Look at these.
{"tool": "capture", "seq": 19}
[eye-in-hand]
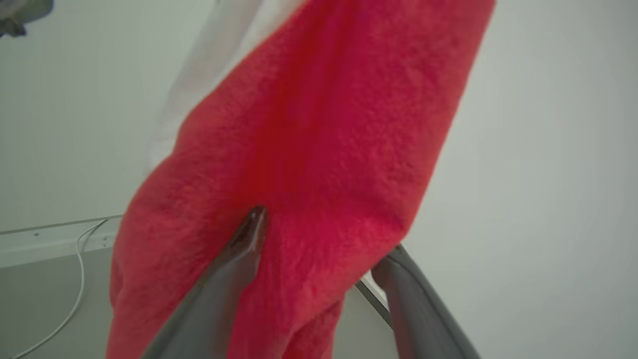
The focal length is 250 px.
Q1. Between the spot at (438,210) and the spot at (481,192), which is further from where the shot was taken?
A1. spot at (438,210)

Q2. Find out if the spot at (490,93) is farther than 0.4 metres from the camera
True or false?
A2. True

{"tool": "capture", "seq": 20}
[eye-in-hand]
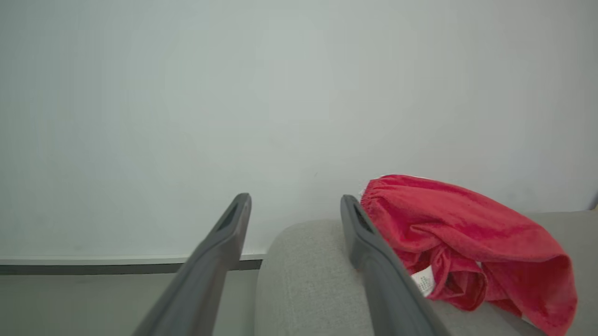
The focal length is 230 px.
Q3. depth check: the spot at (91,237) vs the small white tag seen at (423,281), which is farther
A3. spot at (91,237)

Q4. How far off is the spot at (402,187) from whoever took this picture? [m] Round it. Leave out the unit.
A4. 0.27

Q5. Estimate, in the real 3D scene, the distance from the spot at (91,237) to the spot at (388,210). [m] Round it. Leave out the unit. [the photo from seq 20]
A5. 0.79

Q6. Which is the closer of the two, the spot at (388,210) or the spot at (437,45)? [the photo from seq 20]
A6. spot at (388,210)

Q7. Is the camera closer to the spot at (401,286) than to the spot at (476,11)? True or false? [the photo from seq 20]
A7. True

